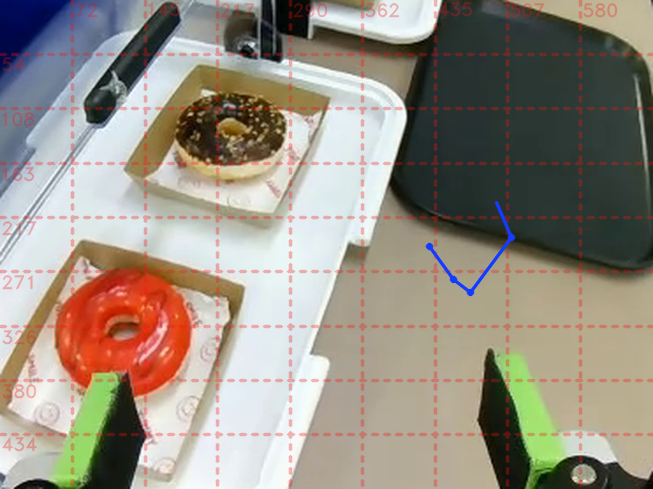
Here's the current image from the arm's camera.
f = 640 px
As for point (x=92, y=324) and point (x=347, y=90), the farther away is point (x=347, y=90).
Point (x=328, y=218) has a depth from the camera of 0.504 metres.
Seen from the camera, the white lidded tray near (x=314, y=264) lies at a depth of 0.479 metres.
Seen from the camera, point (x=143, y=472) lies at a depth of 0.374 metres.
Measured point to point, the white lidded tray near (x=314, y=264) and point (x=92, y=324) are 0.170 metres apart.
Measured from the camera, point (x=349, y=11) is 0.663 metres away.
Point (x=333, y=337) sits 0.454 metres from the camera.
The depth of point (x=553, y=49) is 0.675 metres.
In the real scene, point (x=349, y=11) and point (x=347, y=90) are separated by 0.144 metres, point to point.
